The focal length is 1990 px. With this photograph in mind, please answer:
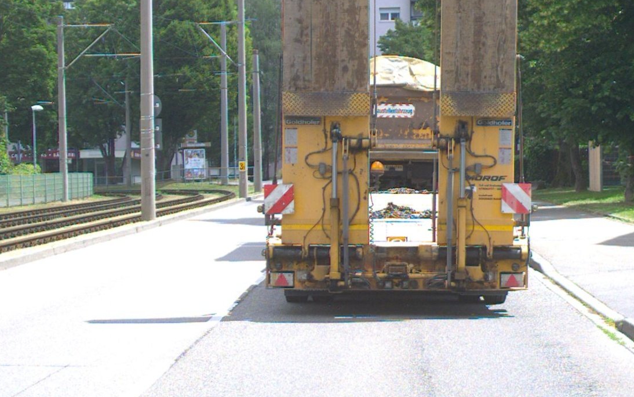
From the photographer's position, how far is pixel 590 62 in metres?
52.6

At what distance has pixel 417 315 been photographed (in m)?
19.5

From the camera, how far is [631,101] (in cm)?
5084

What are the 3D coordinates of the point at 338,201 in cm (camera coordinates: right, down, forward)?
(20, 3, 1853)

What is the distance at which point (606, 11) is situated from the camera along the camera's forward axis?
49.2 meters

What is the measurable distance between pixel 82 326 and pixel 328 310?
108 inches

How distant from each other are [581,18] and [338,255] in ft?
103

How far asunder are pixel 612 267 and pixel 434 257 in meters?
8.63

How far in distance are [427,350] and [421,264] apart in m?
2.88

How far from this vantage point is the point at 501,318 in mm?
19087

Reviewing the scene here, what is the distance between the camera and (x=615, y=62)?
5066 centimetres

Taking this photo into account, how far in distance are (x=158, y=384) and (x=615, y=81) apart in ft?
124

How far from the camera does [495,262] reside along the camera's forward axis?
60.9ft

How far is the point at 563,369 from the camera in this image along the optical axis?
14585mm

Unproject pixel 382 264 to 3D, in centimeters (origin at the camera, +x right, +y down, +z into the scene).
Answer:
(61, 62, 1870)

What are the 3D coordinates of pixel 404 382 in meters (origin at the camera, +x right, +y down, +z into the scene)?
(0.60, 1.24, 13.49)

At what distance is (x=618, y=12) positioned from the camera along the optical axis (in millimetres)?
51143

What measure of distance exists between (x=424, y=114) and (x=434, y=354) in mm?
14106

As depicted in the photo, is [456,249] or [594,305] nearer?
[456,249]

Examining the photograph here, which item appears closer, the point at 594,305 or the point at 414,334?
the point at 414,334
